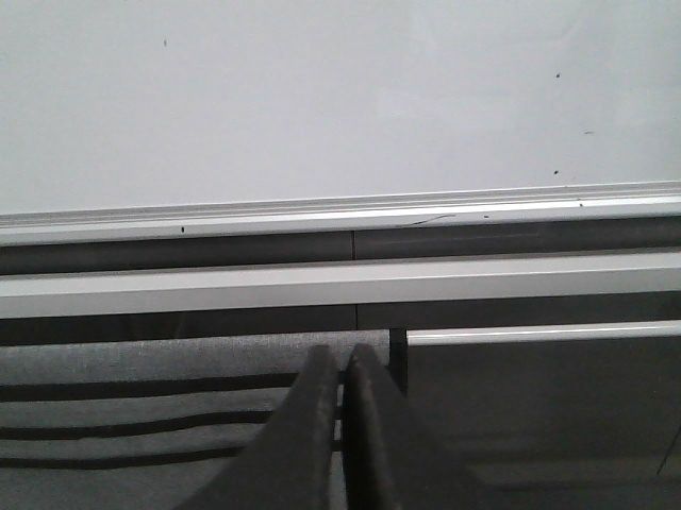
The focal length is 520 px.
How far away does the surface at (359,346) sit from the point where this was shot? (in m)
The depth of the surface at (359,346) is 0.111 meters.
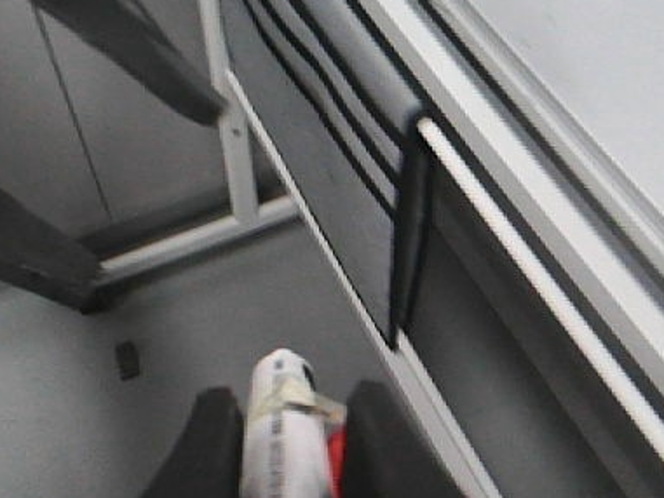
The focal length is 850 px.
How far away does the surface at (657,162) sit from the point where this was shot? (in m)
The depth of the surface at (657,162) is 0.310 meters.
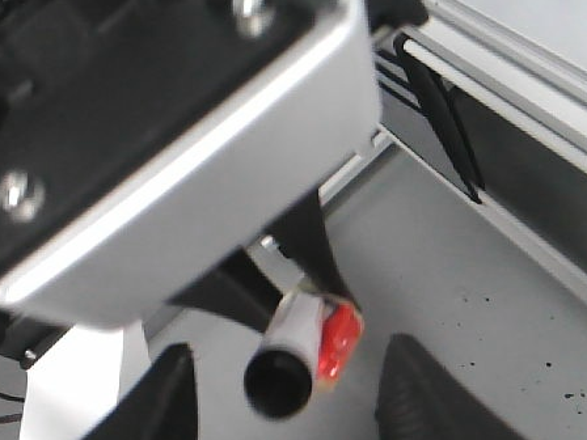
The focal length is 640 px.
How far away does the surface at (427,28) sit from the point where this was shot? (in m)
The depth of the surface at (427,28) is 0.444 meters.
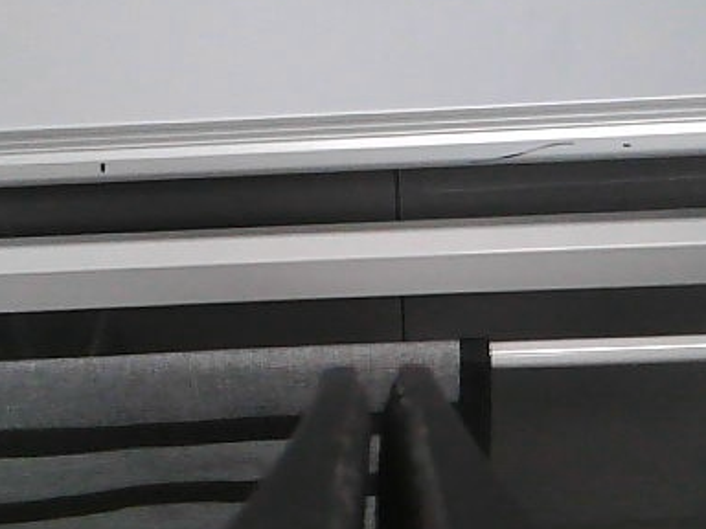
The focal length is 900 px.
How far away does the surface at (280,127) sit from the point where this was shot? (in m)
The depth of the surface at (280,127) is 0.287 meters.
